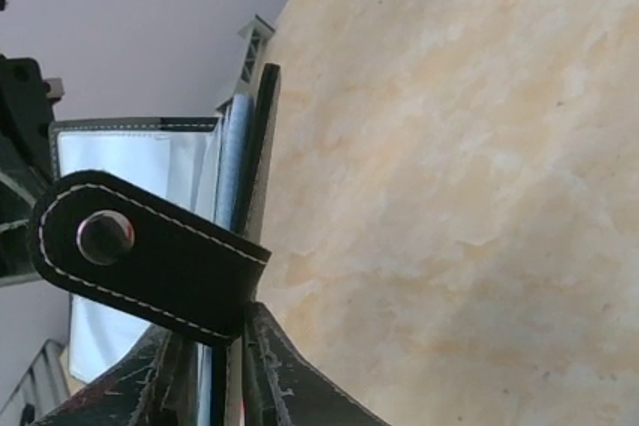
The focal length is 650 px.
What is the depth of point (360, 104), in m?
0.52
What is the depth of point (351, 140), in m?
0.50
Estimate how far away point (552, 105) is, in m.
0.36
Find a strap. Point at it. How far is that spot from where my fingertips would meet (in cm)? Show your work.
Where the fingertips would meet: at (216, 316), depth ~ 14.9 cm
Strap: at (174, 275), depth ~ 12.1 cm
Forward = object depth - fingertip depth = 12.1 - 14.9 = -2.8 cm
Right of the fingertips ~ -0.7 cm
Down from the fingertips ~ -1.1 cm
Straight-line distance = sqrt(forward**2 + right**2 + down**2) = sqrt((-2.8)**2 + (-0.7)**2 + (-1.1)**2) = 3.1 cm
